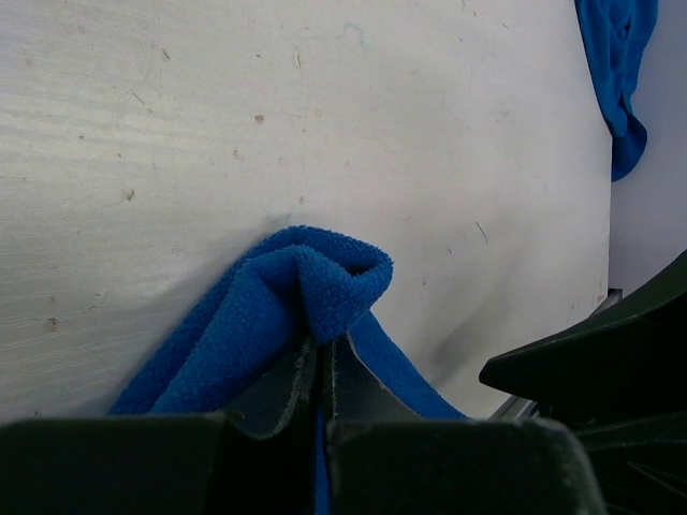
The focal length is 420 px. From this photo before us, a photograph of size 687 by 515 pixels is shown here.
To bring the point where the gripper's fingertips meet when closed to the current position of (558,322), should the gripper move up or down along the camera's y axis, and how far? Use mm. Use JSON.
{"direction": "down", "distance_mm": 37}

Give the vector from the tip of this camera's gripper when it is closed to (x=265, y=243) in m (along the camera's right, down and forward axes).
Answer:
(-0.020, -0.030, -0.010)

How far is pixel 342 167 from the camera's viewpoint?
170mm

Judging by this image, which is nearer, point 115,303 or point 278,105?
point 115,303

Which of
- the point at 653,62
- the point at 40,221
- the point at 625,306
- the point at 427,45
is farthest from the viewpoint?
the point at 653,62

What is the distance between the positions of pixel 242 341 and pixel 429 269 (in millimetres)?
135

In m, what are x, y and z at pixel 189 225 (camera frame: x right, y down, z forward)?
(-0.047, -0.010, 0.121)

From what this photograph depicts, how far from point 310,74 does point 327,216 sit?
0.053 m

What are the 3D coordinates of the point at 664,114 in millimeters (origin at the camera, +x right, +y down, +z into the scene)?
(448, -209, 590)

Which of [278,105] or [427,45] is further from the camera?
[427,45]

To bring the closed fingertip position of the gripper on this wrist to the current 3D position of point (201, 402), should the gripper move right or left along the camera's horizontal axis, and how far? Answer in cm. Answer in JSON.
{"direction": "left", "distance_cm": 2.8}

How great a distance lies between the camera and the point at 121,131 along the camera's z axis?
106 mm

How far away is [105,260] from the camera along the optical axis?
4.13 inches

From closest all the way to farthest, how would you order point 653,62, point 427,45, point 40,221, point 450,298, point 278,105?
point 40,221 < point 278,105 < point 427,45 < point 450,298 < point 653,62

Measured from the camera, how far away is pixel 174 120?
0.382 ft

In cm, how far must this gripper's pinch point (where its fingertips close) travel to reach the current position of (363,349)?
1.5

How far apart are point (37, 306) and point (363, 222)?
0.119 meters

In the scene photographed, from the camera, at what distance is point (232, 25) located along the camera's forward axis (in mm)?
129

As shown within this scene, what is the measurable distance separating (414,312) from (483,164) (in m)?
0.116

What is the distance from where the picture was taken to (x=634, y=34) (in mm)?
549

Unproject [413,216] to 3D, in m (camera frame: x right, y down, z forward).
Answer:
(0.032, -0.022, 0.210)

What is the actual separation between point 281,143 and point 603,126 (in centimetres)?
54.4

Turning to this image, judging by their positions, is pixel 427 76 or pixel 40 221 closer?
pixel 40 221

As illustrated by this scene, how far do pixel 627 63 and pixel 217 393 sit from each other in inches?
26.48

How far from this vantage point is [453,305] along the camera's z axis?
9.73 inches

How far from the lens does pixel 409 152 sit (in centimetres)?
20.5

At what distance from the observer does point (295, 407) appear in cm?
7.9
